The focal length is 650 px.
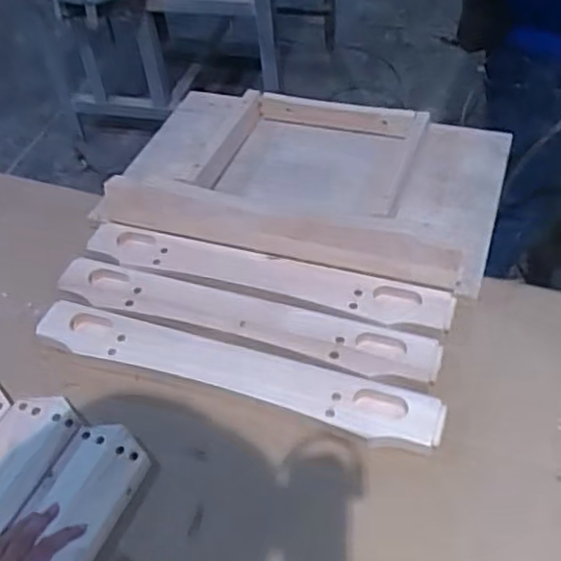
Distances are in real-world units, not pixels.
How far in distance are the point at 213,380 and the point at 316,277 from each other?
0.198 m

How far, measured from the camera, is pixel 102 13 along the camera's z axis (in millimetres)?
2107

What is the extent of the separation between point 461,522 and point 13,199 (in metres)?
0.856

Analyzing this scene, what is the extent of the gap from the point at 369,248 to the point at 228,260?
190mm

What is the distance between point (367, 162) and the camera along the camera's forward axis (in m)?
1.014

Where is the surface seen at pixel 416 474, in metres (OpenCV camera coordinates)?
(0.141, 0.202, 0.682)

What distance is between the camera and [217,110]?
117.5cm

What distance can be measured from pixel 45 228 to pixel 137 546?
604 mm

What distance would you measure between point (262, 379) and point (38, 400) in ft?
0.868

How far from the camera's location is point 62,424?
0.735 metres

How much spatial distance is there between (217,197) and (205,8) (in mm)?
1748

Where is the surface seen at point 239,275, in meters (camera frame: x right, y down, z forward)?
(-0.054, -0.006, 0.853)

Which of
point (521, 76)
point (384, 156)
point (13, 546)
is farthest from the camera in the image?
point (521, 76)

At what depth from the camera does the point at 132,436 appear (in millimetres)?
717

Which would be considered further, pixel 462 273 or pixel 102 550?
pixel 462 273

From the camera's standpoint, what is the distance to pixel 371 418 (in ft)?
2.286

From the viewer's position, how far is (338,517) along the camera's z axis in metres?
0.655

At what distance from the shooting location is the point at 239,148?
1.107 m

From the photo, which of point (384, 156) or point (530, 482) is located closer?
point (530, 482)

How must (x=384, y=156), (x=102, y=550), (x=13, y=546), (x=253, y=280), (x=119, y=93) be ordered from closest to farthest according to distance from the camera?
(x=13, y=546) → (x=102, y=550) → (x=253, y=280) → (x=384, y=156) → (x=119, y=93)

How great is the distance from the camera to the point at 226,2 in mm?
2312

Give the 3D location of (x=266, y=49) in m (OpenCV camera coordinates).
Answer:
(-0.054, -0.867, 2.447)

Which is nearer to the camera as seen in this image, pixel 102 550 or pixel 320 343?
pixel 102 550
